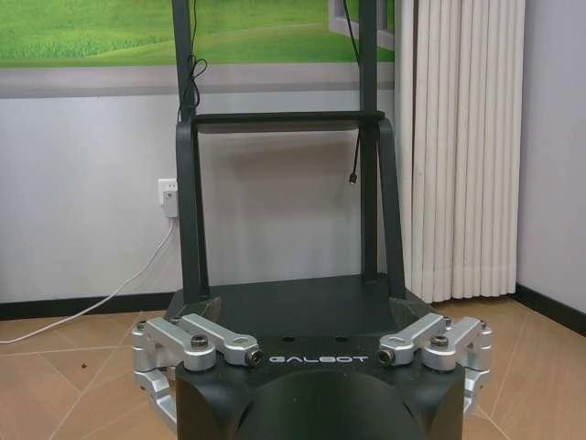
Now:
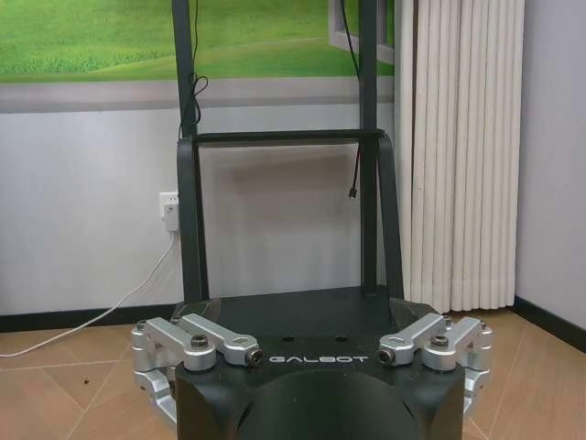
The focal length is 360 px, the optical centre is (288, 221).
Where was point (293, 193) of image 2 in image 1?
[293, 180]
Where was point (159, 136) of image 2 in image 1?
[158, 122]
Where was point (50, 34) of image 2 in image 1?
[48, 18]
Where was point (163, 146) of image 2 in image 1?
[162, 132]
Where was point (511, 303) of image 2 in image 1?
[512, 291]
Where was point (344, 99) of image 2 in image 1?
[344, 85]
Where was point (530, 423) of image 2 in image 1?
[532, 403]
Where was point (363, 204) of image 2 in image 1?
[363, 189]
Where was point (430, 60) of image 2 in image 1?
[431, 45]
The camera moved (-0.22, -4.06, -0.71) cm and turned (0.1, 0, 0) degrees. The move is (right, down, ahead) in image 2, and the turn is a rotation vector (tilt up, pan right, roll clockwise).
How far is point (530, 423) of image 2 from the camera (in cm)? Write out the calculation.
Same point in image 1: (532, 403)
Lens distortion: small
With the camera's turn undone = (532, 403) rotated by (-0.1, 0, 0) degrees = (532, 404)
Shift in y = 404 − 423 = -19 px
Pixels from centre = 404 − 221 = 183 px
Depth = (focal length × move down − pixels from centre × move ahead) / shift = (360 × (-4.06) − 183 × (-0.71)) / (-19) = (-1461.6 − (-129.93)) / (-19) = -1331.67 / (-19) = 70.1 cm
